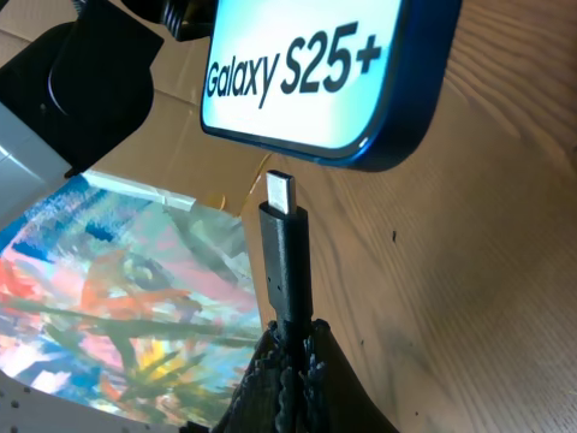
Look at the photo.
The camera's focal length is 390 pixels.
Q: Which is the far one, the surface at (142, 136) or the surface at (314, 292)?
A: surface at (142, 136)
Q: Which is the far one, the surface at (497, 284) or the surface at (147, 98)?
A: surface at (497, 284)
Q: Which is the far one, the surface at (225, 271) or the surface at (29, 64)?
A: surface at (225, 271)
Q: Tell me how far into the scene the surface at (40, 260) sits, measured from the camera. Report lengths in inches.
A: 34.6
